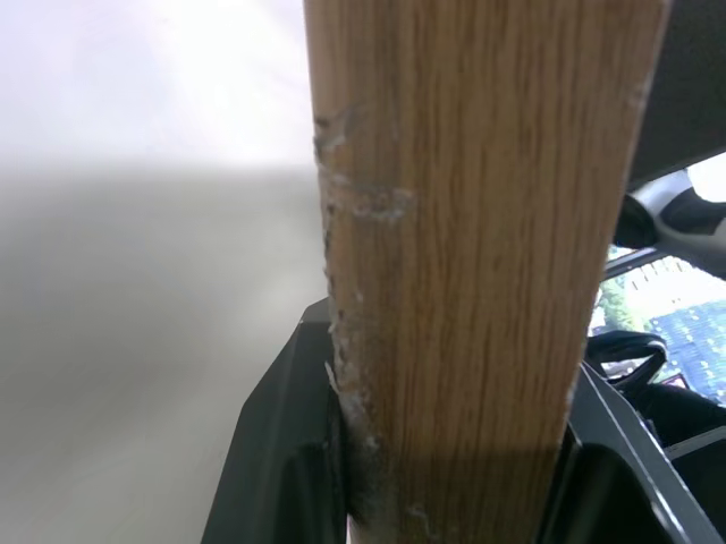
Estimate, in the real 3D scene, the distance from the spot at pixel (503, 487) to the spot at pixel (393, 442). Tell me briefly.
0.7 inches or so.
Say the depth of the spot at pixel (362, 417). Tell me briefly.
Approximately 2.4 inches.
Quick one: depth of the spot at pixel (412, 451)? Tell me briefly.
Looks like 2.4 inches.
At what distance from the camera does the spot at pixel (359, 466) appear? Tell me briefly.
Looks like 2.5 inches.
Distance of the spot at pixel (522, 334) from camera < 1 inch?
no
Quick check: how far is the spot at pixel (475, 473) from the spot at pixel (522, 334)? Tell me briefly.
Around 0.8 inches, point to point.
